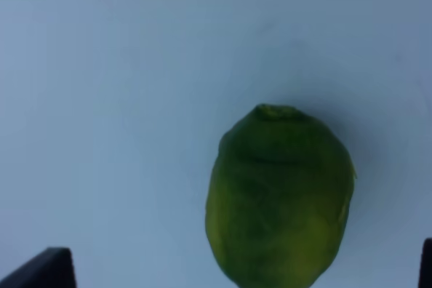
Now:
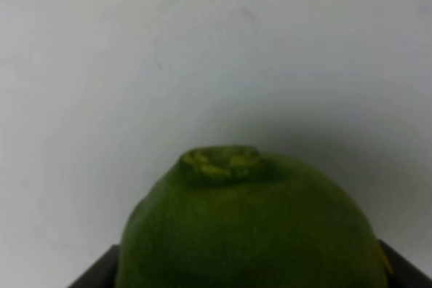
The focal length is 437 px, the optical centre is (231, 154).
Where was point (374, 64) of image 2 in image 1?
[364, 86]
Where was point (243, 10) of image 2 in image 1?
[294, 45]
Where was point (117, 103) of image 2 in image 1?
[213, 86]
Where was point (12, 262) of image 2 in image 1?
[130, 173]
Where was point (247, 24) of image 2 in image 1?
[296, 53]
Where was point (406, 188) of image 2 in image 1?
[374, 163]
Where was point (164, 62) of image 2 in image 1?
[245, 67]
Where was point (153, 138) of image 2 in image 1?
[229, 110]
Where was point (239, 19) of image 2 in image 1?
[292, 50]
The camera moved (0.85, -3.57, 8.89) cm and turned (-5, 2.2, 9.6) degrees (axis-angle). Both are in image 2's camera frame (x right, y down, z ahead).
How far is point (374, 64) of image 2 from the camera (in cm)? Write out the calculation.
Match in image 1: (364, 86)
Lens distortion: small
With the camera's turn undone = (364, 86) rotated by (5, -2.2, -9.6) degrees = (332, 27)
Parallax in x = 332 - 374 = -42 px
Pixels from centre = 332 - 231 = 101 px
Depth = (focal length × move right - pixels from centre × move ahead) / parallax = (437 × 0.85 - 101 × 8.89) / (-42) = (371.45 - 897.89) / (-42) = -526.44 / (-42) = 12.5 cm
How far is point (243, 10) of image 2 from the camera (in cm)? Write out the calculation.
Match in image 1: (294, 45)
Lens distortion: small
With the camera's turn undone = (294, 45) rotated by (5, -2.2, -9.6) degrees = (256, -4)
Parallax in y = -4 - 10 = -14 px
Pixels from centre = -4 - 154 = -158 px
Depth = (focal length × move down - pixels from centre × move ahead) / parallax = (437 × (-3.57) - (-158) × 8.89) / (-14) = (-1560.09 - (-1404.62)) / (-14) = -155.47 / (-14) = 11.1 cm
